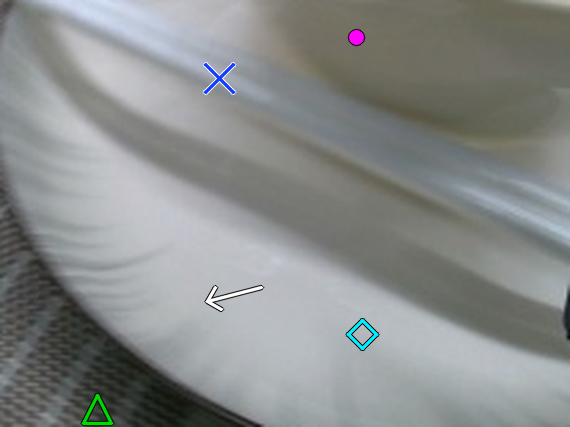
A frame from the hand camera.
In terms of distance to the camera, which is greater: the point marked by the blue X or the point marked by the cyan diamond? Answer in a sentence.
That's the point marked by the blue X.
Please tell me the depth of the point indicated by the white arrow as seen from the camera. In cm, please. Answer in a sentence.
Its depth is about 12.7 centimeters.
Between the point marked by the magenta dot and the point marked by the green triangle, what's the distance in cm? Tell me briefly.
About 8.9 centimeters apart.
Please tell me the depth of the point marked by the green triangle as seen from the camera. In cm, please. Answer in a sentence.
It's roughly 12.1 centimeters from the lens.
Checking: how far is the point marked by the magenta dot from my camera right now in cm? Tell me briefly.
Roughly 10.9 centimeters.
